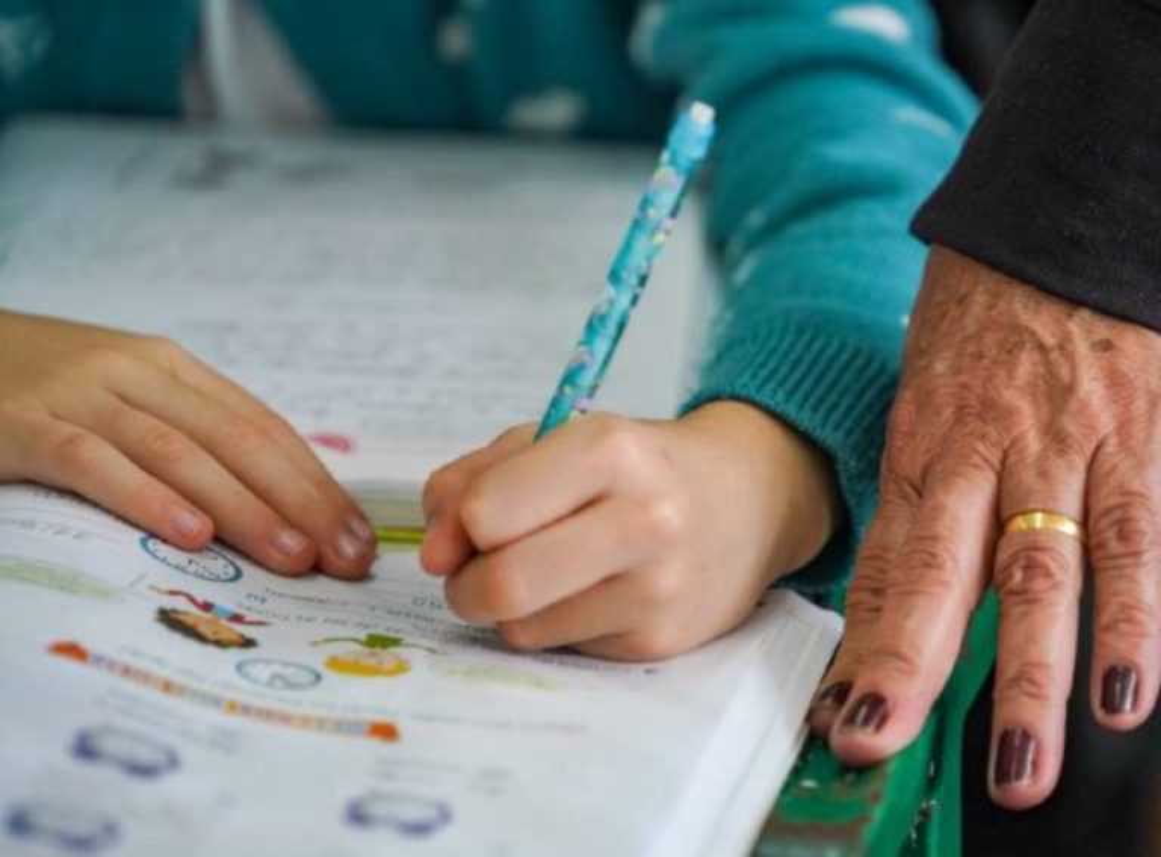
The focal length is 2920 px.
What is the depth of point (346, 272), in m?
1.02
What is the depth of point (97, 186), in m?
1.09
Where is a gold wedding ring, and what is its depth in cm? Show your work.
Position in the image: (1045, 523)
Endpoints: (1006, 520), (1083, 529)
Span in pixels = sqrt((1083 - 1006)**2 + (529 - 520)**2) = 78 px
Actual span ~ 2.0 cm
Depth = focal length * actual span / span in pixels = 2920 * 2.0 / 78 = 74.9 cm
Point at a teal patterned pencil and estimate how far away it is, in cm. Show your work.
Position in the image: (631, 265)
Endpoints: (540, 437), (706, 105)
Span in pixels = sqrt((706 - 540)**2 + (437 - 105)**2) = 371 px
Actual span ~ 9.7 cm
Depth = focal length * actual span / span in pixels = 2920 * 9.7 / 371 = 76.3 cm
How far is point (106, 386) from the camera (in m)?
0.80
